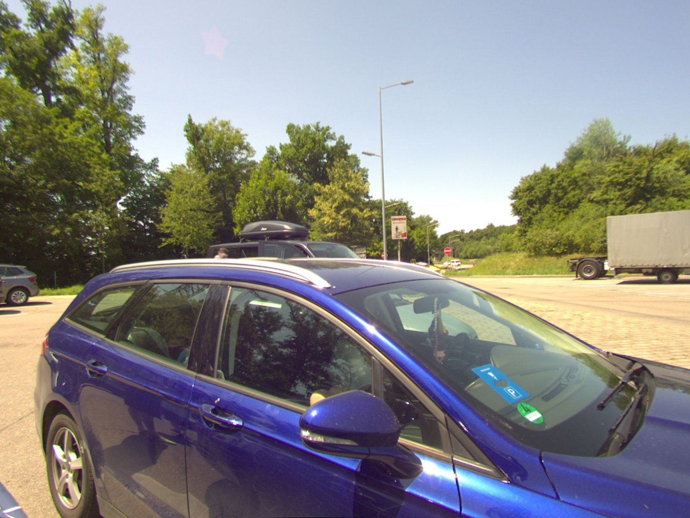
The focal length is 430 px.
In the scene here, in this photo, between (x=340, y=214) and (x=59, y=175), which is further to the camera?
(x=59, y=175)

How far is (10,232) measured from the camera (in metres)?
23.2

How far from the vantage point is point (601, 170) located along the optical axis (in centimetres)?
4652

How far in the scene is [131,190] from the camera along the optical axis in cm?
3927

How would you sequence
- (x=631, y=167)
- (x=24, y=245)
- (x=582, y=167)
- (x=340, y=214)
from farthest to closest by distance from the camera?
(x=582, y=167), (x=631, y=167), (x=24, y=245), (x=340, y=214)

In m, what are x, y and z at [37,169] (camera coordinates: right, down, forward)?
(-18.27, -5.16, 24.44)

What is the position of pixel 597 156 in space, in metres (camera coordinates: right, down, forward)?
(25.02, -9.92, 44.54)

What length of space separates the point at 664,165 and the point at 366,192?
28.7 m

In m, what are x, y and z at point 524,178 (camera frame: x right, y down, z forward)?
(21.49, -9.35, 53.21)

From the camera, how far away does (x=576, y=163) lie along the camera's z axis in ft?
175

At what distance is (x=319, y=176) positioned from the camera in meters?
71.3

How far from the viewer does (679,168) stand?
3739 cm

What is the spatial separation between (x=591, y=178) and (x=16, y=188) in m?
54.0

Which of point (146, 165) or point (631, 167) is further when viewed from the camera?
point (146, 165)

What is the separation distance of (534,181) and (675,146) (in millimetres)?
12211

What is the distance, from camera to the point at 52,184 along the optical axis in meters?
24.2

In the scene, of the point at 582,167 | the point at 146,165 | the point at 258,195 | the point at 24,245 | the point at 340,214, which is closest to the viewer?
the point at 340,214

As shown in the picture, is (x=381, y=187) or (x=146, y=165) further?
(x=146, y=165)

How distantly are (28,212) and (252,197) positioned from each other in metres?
15.7

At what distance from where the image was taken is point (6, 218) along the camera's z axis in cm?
2257

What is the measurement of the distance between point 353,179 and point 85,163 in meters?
21.0

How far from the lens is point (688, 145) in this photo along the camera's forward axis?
4279 cm

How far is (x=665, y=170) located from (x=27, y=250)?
1910 inches
